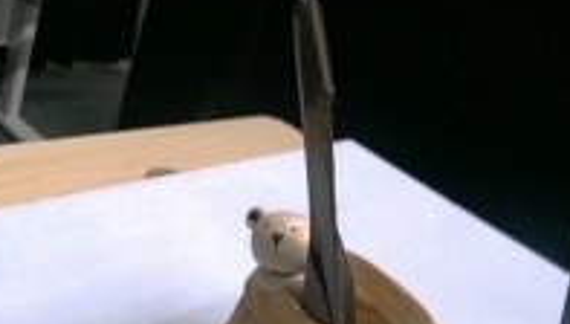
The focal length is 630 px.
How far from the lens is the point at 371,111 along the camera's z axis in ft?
5.24

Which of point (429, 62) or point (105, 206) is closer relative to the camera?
point (105, 206)

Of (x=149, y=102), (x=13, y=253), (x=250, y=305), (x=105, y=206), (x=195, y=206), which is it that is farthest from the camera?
(x=149, y=102)

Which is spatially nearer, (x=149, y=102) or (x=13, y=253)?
(x=13, y=253)

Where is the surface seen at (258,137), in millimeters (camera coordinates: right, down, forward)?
(-29, -25, 654)

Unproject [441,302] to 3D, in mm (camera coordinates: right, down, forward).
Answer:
(108, 99, 455)

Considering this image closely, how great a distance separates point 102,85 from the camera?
2.39 metres

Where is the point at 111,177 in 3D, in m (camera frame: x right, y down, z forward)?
(-0.134, 0.012, 0.471)

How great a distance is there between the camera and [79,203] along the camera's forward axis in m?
0.39

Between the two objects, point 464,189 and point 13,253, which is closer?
point 13,253

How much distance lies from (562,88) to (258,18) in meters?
0.70

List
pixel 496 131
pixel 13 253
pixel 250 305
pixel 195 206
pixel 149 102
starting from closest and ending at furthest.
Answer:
pixel 250 305, pixel 13 253, pixel 195 206, pixel 496 131, pixel 149 102

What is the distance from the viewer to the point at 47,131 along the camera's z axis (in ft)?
6.25

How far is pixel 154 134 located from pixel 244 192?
0.13 m

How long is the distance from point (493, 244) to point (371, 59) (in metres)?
1.05

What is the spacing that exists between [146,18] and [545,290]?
4.455ft

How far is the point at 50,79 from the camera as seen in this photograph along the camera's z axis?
2270 mm

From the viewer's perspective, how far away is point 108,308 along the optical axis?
12.36 inches

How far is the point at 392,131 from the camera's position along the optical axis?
1.57m

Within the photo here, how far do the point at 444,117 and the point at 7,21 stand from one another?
1.23 m

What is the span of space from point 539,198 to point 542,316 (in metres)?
0.96

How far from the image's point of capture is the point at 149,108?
68.50 inches

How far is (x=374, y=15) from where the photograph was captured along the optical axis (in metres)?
1.57
